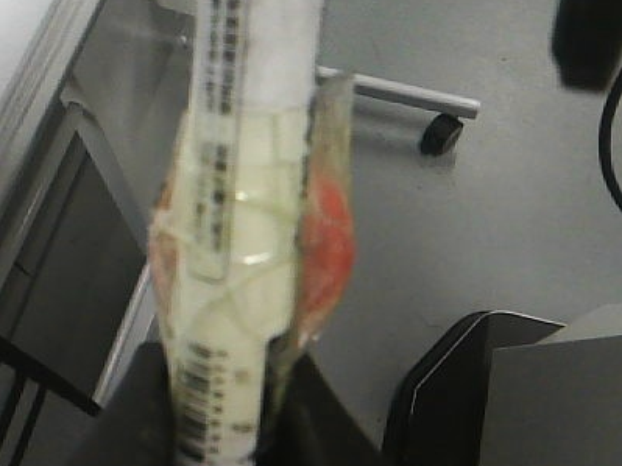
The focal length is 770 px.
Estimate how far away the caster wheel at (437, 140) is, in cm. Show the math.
Real span ≈ 7.0 cm
Opposite edges: (430, 156), (450, 116)
Span in pixels = √((450 − 430)² + (156 − 116)²) = 45 px
Distance from the camera = focal length × real span ÷ span in pixels = 770 × 7.0 ÷ 45 = 119.8 cm
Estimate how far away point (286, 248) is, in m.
0.091
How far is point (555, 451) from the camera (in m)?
0.677
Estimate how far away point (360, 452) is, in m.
0.084
